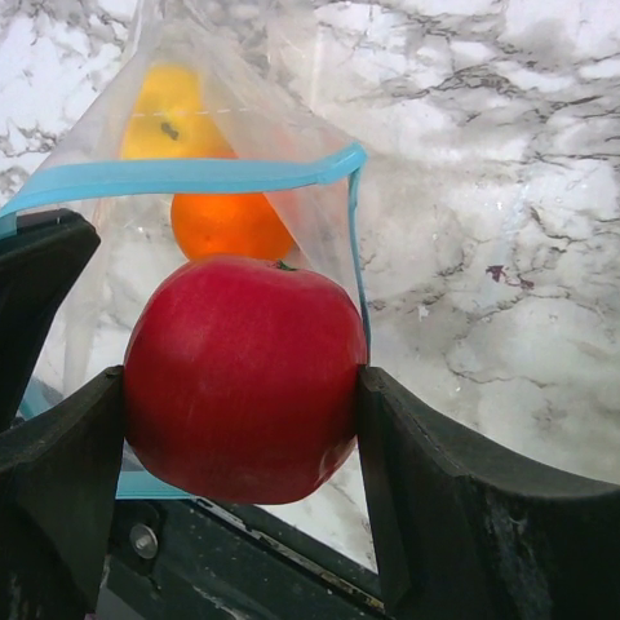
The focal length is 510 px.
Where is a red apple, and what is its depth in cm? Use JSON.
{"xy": [248, 351], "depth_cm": 12.0}
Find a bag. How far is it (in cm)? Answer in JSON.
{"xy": [187, 122], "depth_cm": 29.7}
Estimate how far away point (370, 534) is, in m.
0.33
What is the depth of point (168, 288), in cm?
13.5
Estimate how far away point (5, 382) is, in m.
0.15
